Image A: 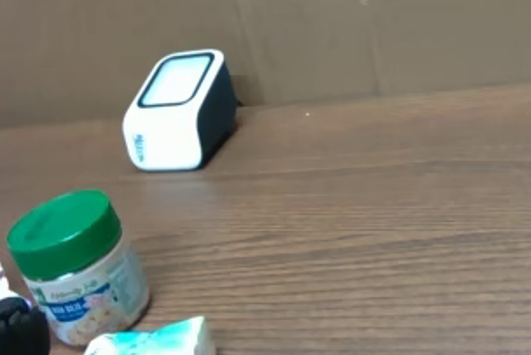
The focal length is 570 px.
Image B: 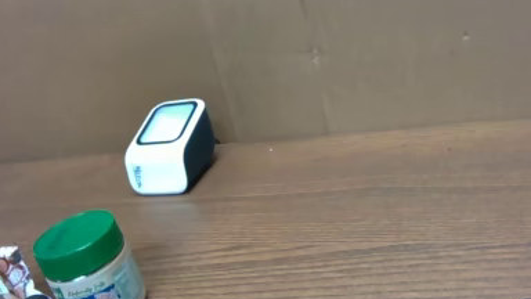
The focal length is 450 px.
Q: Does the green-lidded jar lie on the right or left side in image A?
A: left
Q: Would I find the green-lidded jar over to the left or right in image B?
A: left
